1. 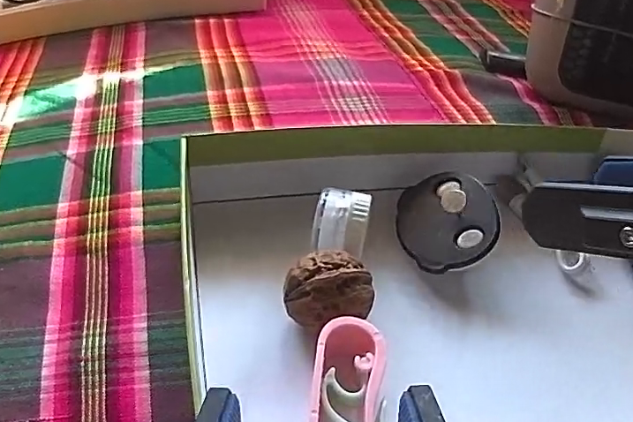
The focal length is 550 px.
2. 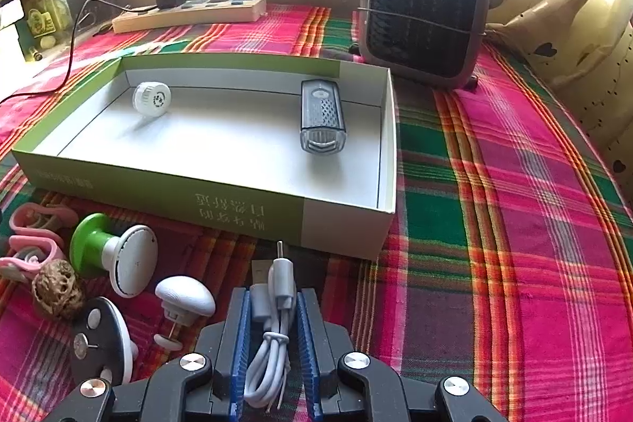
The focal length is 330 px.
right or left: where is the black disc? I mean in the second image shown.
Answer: left
